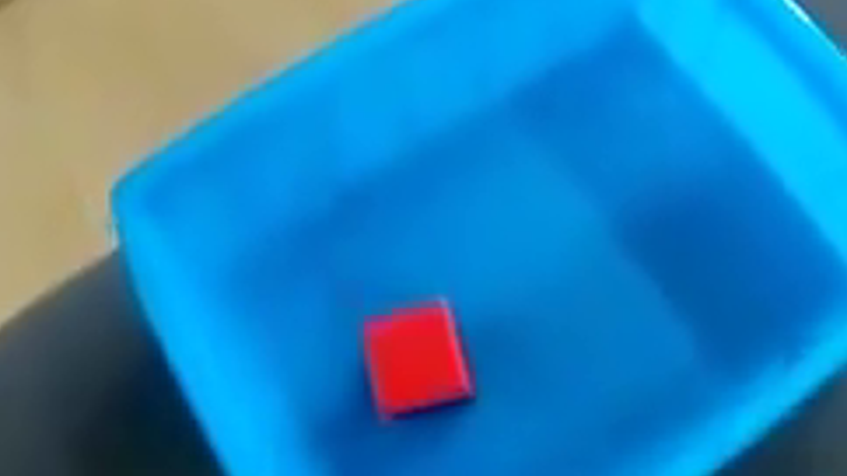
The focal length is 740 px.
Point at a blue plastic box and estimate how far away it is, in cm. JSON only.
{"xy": [729, 243], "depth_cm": 27.3}
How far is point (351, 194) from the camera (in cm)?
27.4
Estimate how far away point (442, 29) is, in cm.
23.6
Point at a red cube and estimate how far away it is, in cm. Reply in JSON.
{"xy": [414, 355], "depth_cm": 22.5}
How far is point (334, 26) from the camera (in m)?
1.169
